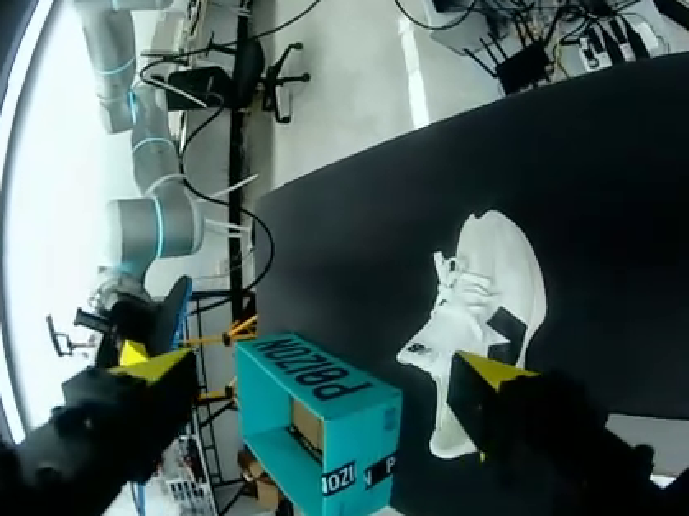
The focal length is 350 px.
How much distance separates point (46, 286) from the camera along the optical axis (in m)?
2.23

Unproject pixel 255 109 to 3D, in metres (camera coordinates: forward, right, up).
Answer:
(3.049, -0.846, 1.435)

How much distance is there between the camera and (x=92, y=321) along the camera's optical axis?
0.979 feet

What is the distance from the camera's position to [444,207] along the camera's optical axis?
1.578ft

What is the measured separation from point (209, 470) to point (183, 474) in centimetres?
30.9

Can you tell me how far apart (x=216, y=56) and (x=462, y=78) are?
247.9cm

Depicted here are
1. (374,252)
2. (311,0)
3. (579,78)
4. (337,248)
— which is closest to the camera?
(579,78)

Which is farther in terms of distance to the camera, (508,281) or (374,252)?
(374,252)

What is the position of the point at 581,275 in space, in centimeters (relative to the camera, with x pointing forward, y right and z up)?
(32.0, 26.4, -2.4)

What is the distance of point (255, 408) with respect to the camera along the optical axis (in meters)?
0.82

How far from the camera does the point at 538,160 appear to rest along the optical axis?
13.99 inches

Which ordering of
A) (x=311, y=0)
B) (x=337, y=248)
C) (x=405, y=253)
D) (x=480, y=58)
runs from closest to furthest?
(x=405, y=253), (x=337, y=248), (x=480, y=58), (x=311, y=0)

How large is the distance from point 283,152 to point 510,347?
2493 mm

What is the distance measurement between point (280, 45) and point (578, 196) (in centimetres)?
303.1

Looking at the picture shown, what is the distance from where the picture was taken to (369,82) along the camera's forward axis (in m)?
1.73

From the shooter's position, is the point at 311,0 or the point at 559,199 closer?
the point at 559,199

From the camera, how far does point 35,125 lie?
2.06m

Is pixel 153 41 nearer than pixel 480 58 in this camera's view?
No

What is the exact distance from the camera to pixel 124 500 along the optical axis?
7.957 ft

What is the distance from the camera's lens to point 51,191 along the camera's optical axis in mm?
2236

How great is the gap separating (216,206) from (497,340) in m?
3.31

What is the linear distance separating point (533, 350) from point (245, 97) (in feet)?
7.97

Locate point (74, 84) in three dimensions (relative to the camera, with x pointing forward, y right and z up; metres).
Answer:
(2.251, -2.570, 1.635)
